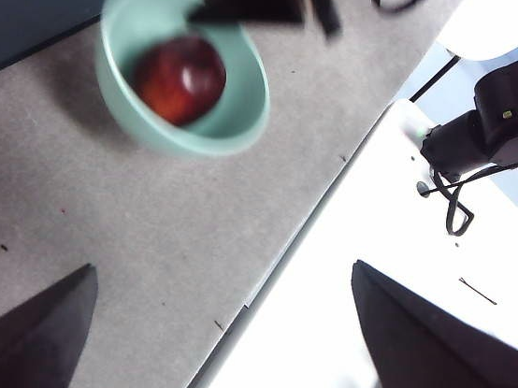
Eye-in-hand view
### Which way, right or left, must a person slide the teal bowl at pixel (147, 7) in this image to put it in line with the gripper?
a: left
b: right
b

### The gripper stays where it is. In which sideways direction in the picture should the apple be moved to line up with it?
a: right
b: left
a

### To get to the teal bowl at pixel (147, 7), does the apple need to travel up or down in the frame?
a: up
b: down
a

